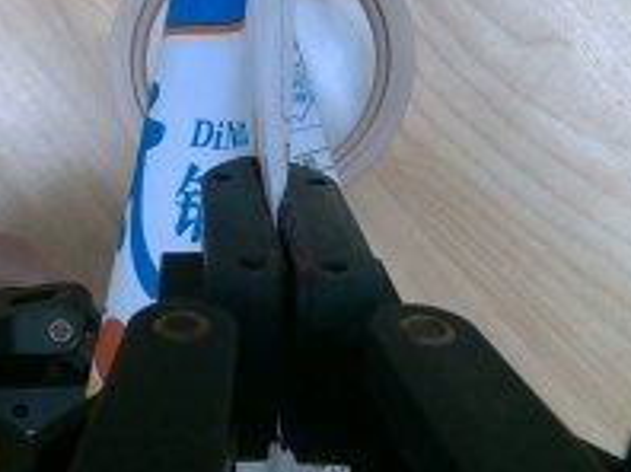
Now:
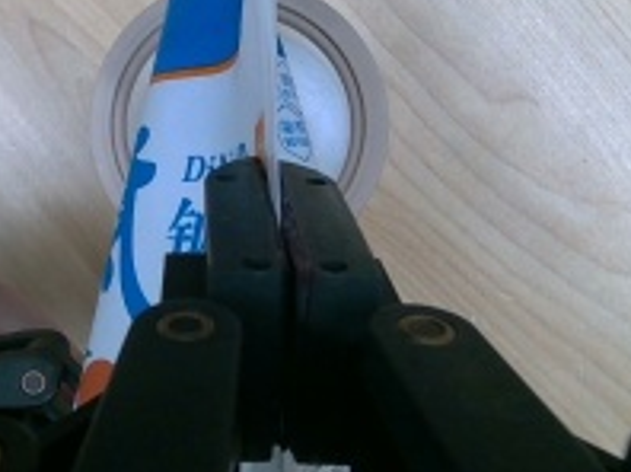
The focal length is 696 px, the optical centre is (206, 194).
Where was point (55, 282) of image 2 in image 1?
[80, 241]
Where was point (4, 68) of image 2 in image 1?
[24, 27]
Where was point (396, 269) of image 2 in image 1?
[424, 221]
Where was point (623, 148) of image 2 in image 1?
out of view
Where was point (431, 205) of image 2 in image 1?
[460, 153]
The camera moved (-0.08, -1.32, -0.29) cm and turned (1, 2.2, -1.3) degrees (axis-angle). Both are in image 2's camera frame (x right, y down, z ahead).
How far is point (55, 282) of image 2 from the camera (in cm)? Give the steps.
Same point in image 1: (80, 241)
Lens distortion: small
With the camera's turn undone = (80, 241) rotated by (-1, -2.2, 1.3) degrees = (51, 250)
Parallax in y = 250 - 282 = -32 px
Pixels from centre = 250 - 194 = 56 px
Depth = (focal length * move down - pixels from centre * move ahead) / parallax = (696 * (-1.32) - 56 * (-0.29)) / (-32) = (-918.72 - (-16.24)) / (-32) = -902.48 / (-32) = 28.2 cm
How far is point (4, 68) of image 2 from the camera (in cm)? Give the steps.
Same point in image 1: (24, 27)
Lens distortion: small
With the camera's turn undone = (24, 27) rotated by (-1, -2.2, 1.3) degrees = (0, 34)
Parallax in y = 34 - 68 = -34 px
Pixels from centre = 34 - 194 = -160 px
Depth = (focal length * move down - pixels from centre * move ahead) / parallax = (696 * (-1.32) - (-160) * (-0.29)) / (-34) = (-918.72 - 46.4) / (-34) = -965.12 / (-34) = 28.4 cm
